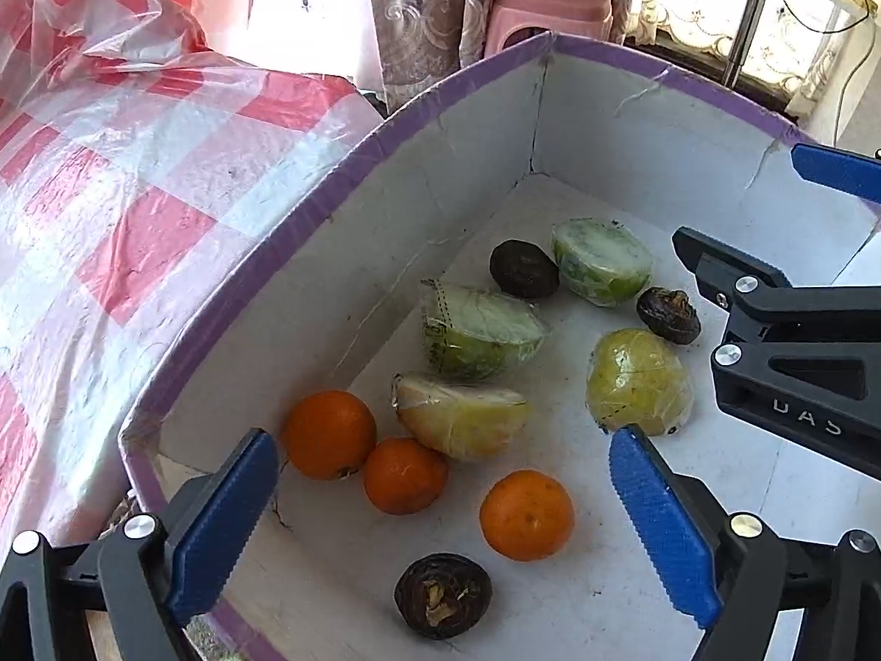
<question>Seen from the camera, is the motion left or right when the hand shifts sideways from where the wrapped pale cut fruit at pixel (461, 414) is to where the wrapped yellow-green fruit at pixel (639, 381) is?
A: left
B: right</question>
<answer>B</answer>
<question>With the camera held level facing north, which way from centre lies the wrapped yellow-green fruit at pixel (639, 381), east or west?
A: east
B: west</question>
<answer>A</answer>
